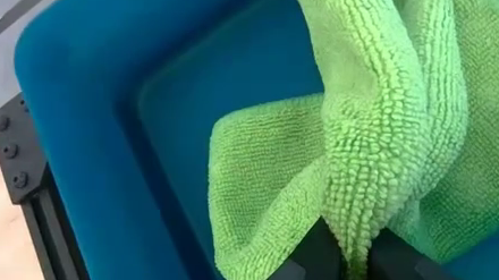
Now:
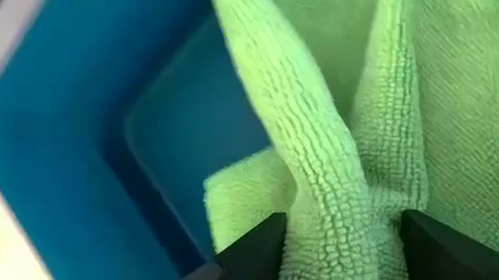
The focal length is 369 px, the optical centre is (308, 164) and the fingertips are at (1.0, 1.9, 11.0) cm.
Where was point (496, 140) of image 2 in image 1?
[478, 99]
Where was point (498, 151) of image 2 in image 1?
[479, 108]
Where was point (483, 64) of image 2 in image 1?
[474, 44]
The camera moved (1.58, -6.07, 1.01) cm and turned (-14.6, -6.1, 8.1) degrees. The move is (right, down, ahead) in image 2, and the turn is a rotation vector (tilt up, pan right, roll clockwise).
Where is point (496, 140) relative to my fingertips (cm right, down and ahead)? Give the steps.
In image 1: (478, 99)
Lens distortion: small
Corrected for the turn = (478, 99) rotated by (14.6, 6.1, -8.1) degrees = (528, -43)
Parallax in y = -43 - 140 = -183 px
Pixels from centre = -43 - 164 = -207 px
Depth = (focal length × move down - pixels from centre × move ahead) / parallax = (369 × (-6.07) - (-207) × 1.01) / (-183) = (-2239.83 - (-209.07)) / (-183) = -2030.76 / (-183) = 11.1 cm
Right of the camera = (x - centre x) × depth / focal length = (496 - 308) × 11.1 / 369 = 5.7 cm
Down from the camera = (y - centre y) × depth / focal length = (140 - 164) × 11.1 / 369 = -0.7 cm
From the fingertips = (right, down, depth) - fingertips = (5.7, -0.7, 11.1) - (1.0, 1.9, 11.0) = (4.7, -2.6, 0.1) cm
Between the fingers? no
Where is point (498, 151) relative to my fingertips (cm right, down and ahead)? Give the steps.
In image 1: (479, 108)
Lens distortion: small
Corrected for the turn = (479, 108) rotated by (14.6, 6.1, -8.1) degrees = (529, -32)
Parallax in y = -32 - 151 = -183 px
Pixels from centre = -32 - 164 = -196 px
Depth = (focal length × move down - pixels from centre × move ahead) / parallax = (369 × (-6.07) - (-196) × 1.01) / (-183) = (-2239.83 - (-197.96)) / (-183) = -2041.87 / (-183) = 11.2 cm
Right of the camera = (x - centre x) × depth / focal length = (498 - 308) × 11.2 / 369 = 5.8 cm
Down from the camera = (y - centre y) × depth / focal length = (151 - 164) × 11.2 / 369 = -0.4 cm
From the fingertips = (right, down, depth) - fingertips = (5.8, -0.4, 11.2) - (1.0, 1.9, 11.0) = (4.8, -2.3, 0.2) cm
Between the fingers? no
